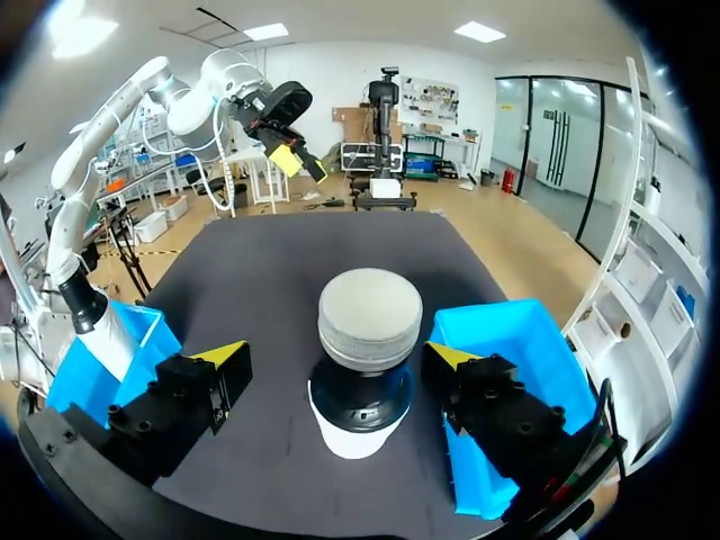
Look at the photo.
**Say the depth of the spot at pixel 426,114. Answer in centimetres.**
Its depth is about 352 cm.

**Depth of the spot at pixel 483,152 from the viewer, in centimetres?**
Depth: 385 cm.

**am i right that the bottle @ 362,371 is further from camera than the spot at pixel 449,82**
no

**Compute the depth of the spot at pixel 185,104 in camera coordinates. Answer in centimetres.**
30 cm, roughly.

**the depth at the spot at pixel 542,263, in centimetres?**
Its depth is about 173 cm.

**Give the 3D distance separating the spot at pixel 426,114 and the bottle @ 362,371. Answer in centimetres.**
462 cm

